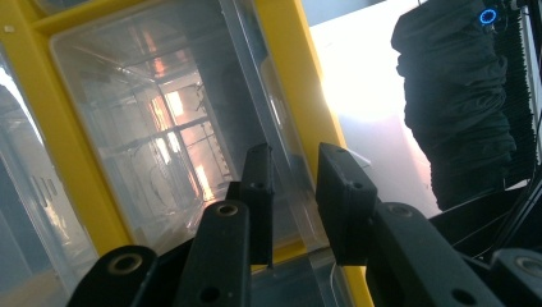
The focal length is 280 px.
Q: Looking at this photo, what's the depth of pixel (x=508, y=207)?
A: 4.5 ft or so.
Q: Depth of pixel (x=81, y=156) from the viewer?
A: 0.3 ft from the camera.
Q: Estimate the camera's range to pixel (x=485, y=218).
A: The depth is 4.6 ft.
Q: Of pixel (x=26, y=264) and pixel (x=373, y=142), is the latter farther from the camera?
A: yes
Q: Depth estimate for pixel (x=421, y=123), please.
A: Depth: 4.8 ft.
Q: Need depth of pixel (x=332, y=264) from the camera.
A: It's about 0.3 ft away.
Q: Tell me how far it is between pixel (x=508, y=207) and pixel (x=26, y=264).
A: It's about 5.9 ft.
